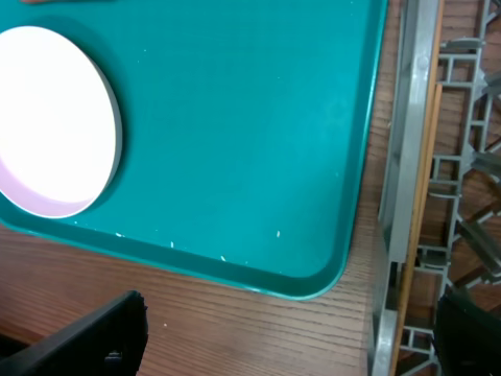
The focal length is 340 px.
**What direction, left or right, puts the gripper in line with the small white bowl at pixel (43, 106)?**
left

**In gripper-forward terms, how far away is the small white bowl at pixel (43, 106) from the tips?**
~10.8 inches

